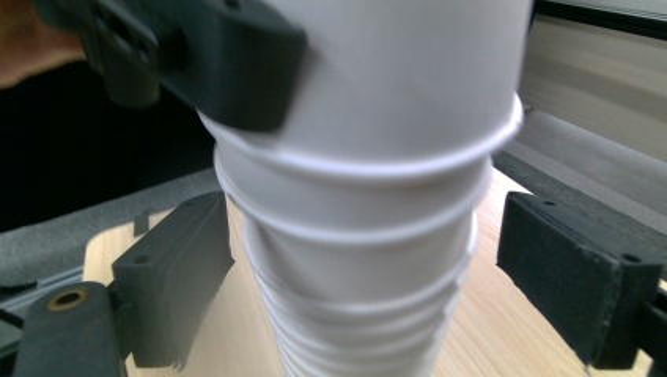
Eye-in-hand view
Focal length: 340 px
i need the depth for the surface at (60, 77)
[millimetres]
1055 millimetres.

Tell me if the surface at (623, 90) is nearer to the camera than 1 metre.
No.

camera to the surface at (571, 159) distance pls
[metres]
1.647 metres.

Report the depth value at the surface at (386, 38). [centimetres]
6.2 centimetres.

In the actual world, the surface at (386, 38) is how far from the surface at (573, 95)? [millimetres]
1677 millimetres.

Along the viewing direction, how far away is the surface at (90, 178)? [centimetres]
130.2 centimetres.

